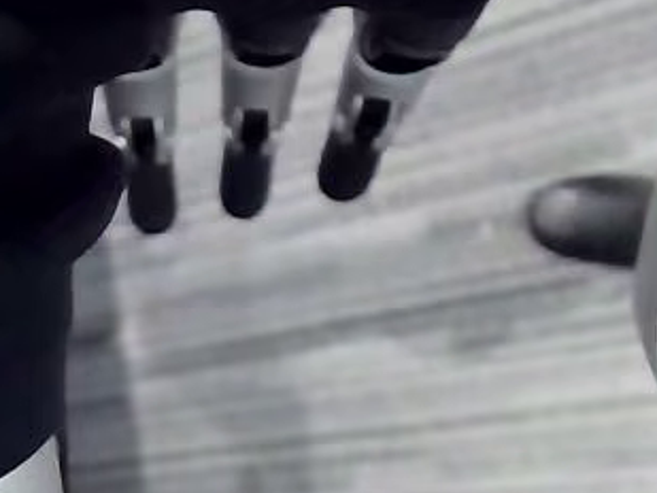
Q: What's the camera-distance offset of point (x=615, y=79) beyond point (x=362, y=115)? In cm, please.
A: Around 39.5 cm.
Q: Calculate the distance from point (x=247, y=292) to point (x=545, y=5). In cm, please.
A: Around 35.3 cm.
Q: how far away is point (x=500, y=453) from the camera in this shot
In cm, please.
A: Around 57.5 cm.
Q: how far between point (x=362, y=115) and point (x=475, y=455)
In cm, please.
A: Around 46.7 cm.
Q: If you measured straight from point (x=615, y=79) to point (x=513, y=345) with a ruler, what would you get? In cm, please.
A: Around 22.9 cm.
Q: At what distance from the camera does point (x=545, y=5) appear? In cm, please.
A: Around 59.2 cm.
